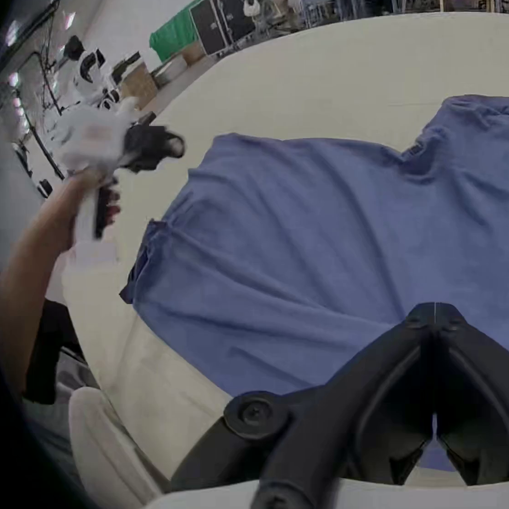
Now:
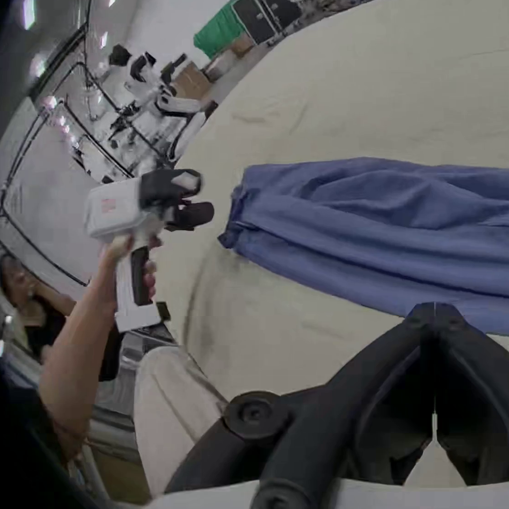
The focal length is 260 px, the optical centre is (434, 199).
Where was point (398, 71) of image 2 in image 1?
[294, 122]
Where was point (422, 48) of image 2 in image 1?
[326, 95]
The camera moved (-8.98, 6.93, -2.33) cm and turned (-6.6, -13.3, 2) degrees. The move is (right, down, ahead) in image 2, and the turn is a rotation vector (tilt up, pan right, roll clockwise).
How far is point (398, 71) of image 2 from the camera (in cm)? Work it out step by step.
Same point in image 1: (294, 122)
Lens distortion: too large to triangulate
Estimated depth ≈ 47.9 cm
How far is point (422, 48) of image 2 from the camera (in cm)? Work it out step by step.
Same point in image 1: (326, 95)
Lens distortion: too large to triangulate
Estimated depth ≈ 51.4 cm
